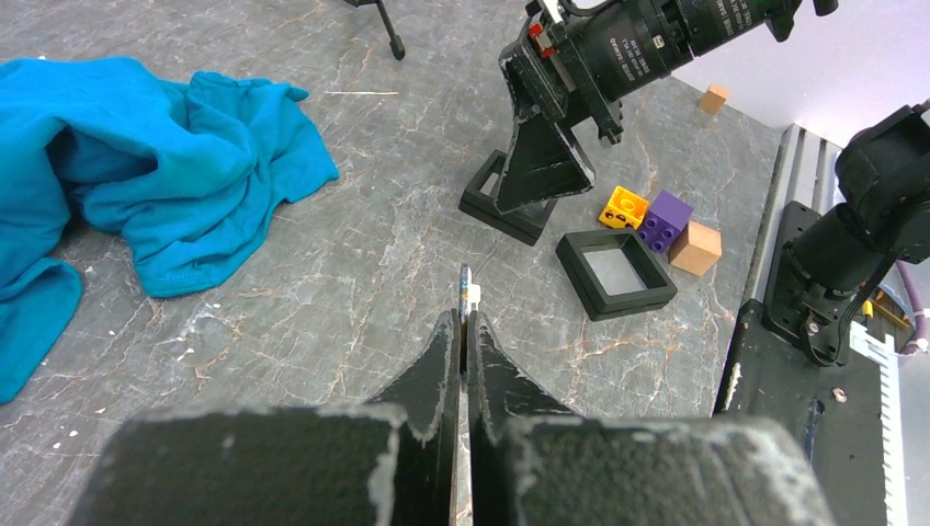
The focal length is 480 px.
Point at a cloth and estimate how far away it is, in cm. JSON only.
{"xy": [176, 159], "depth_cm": 23.8}
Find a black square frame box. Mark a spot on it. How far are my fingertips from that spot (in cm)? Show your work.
Where the fingertips would meet: pixel (466, 324), depth: about 14.9 cm
Black square frame box: pixel (641, 290), depth: about 34.6 cm
Forward = object depth - fingertip depth = 34.6 - 14.9 = 19.7 cm
Right of the fingertips: about 12.5 cm
Down from the fingertips: about 0.1 cm
Distance = sqrt(forward^2 + right^2 + down^2) = sqrt(19.7^2 + 12.5^2 + 0.1^2) = 23.3 cm
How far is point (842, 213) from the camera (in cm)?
38.7
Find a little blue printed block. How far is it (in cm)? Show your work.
Pixel: (667, 218)
Edges: (646, 212), (680, 233)
Size in the image = sqrt((680 - 646)^2 + (233 - 212)^2) = 40 px
Physical size: about 3.2 cm
Distance from the camera = focal length * physical size / size in the image = 480 * 3.2 / 40 = 38.4 cm
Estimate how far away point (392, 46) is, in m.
0.497
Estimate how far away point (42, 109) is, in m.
0.211
